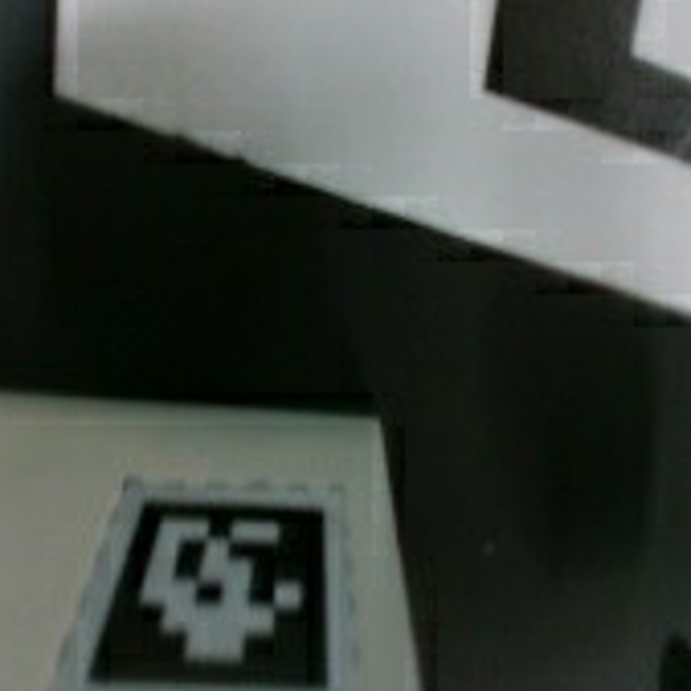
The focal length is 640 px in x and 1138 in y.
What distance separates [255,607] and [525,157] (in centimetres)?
4.8

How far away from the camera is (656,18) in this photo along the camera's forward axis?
0.082 m

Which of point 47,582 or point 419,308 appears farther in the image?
point 419,308

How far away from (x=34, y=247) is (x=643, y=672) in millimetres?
94

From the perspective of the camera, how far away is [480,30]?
0.266 ft

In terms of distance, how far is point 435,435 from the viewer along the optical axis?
91 millimetres

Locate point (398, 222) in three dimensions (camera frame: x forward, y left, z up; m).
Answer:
(0.085, -0.007, 0.009)

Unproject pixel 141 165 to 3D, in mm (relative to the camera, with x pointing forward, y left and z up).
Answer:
(83, 26, 13)

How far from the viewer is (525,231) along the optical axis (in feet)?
0.282

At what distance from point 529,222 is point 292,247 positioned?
31mm

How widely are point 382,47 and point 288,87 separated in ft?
0.040

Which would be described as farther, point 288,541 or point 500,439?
point 500,439

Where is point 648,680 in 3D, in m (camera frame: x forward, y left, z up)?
(0.099, -0.046, -0.029)

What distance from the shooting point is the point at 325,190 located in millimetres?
84

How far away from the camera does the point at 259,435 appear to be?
0.273 ft

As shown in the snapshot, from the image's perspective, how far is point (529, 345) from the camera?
89mm

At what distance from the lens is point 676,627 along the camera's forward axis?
98 mm

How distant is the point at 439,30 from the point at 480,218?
0.015 m

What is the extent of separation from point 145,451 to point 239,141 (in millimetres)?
26

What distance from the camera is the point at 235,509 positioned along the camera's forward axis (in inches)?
2.81
